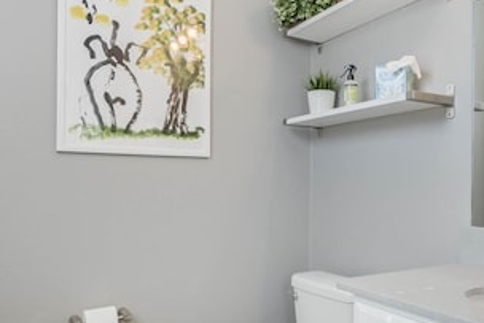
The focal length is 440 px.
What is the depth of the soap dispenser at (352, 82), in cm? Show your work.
Opposite edges: (351, 63), (350, 105)
Actual span: about 18.1 cm
Apparent span = sqrt((351 - 350)^2 + (105 - 63)^2) = 42 px
Distance = focal length * actual span / apparent span = 440 * 18.1 / 42 = 189.6 cm
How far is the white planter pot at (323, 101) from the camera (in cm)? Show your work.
Opposite edges: (307, 101), (335, 101)
Actual span: about 12.7 cm
Apparent span = 335 - 307 = 28 px
Distance = focal length * actual span / apparent span = 440 * 12.7 / 28 = 199.6 cm
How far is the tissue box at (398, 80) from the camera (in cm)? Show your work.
Opposite edges: (374, 77), (422, 77)
Actual span: about 17.4 cm
Apparent span = 422 - 374 = 48 px
Distance = focal length * actual span / apparent span = 440 * 17.4 / 48 = 159.5 cm
